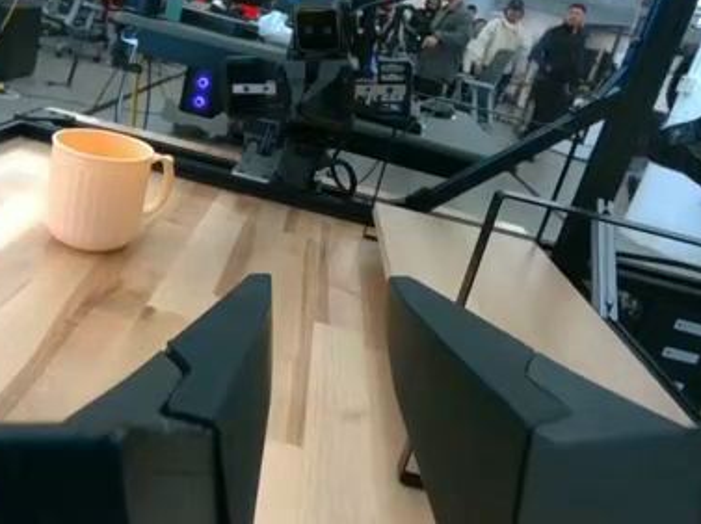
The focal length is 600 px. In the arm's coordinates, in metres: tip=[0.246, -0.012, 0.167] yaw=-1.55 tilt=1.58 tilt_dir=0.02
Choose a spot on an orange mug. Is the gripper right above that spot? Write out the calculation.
Orange mug: pixel (101, 186)
Going straight down, the gripper lands: below the image
Gap right in the image ≈ -0.110 m
Gap up in the image ≈ 0.299 m
Image right, in the arm's axes = (cos(yaw), sin(yaw)) = (cos(-1.55), sin(-1.55)) = (0.021, -1.000)
Image up, in the arm's axes = (-sin(yaw), cos(yaw)) = (1.000, 0.021)
Move = gap right * image right + gap up * image up = -0.110 * (0.021, -1.000) + 0.299 * (1.000, 0.021) = (0.297, 0.116) m
Target = tip + move = (0.246, -0.012) + (0.297, 0.116) = (0.543, 0.104) m
Length of the move = sqrt(0.297^2 + 0.116^2) = 0.319 m
Lined up (within 0.02 m)? 0.319 >= 0.02, so no
